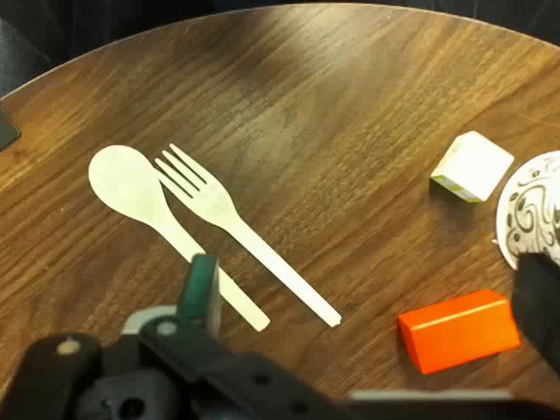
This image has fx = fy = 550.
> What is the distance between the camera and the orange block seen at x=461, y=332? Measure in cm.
32.5
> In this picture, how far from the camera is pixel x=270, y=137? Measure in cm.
34.0
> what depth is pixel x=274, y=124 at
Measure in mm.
339
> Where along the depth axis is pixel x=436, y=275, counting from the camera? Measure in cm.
34.8
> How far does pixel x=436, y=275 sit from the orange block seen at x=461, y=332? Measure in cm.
3.9
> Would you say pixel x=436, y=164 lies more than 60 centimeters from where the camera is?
no
